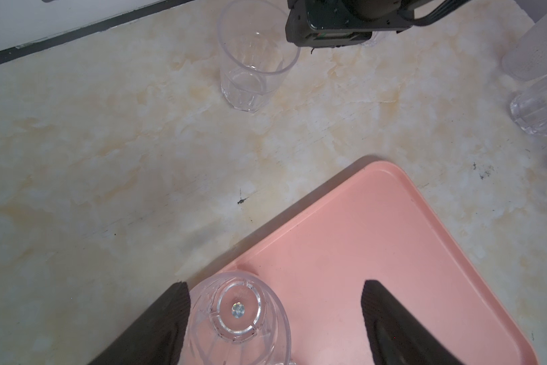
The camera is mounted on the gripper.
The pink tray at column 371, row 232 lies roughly 20.9 centimeters from the fingertips.
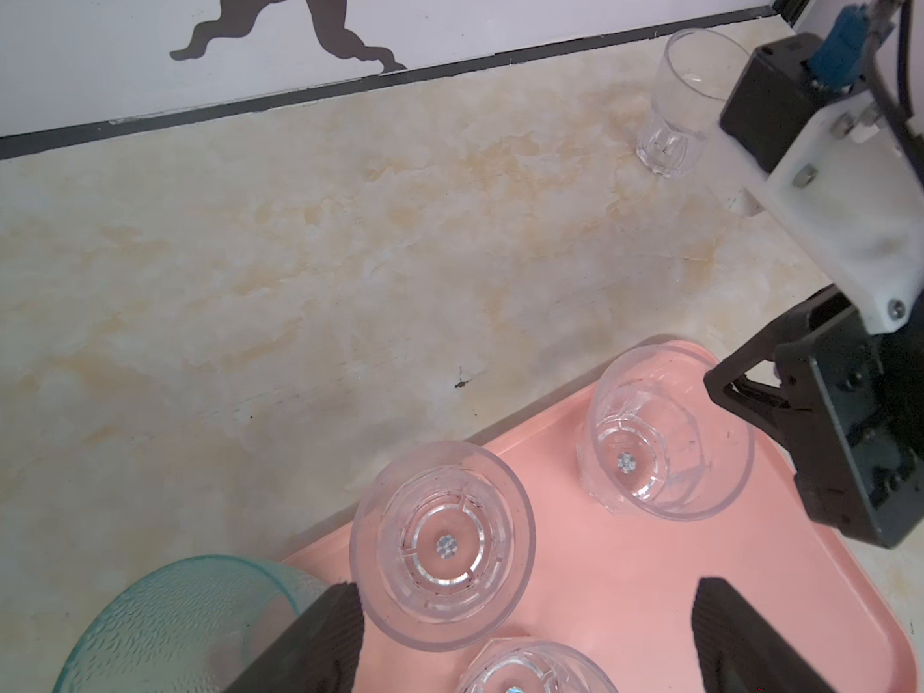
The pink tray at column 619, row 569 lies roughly 22.2 centimeters from the fingertips.
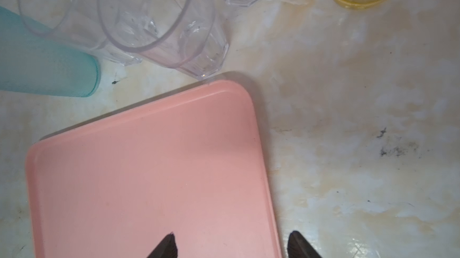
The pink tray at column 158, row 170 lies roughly 15.5 centimeters from the fingertips.
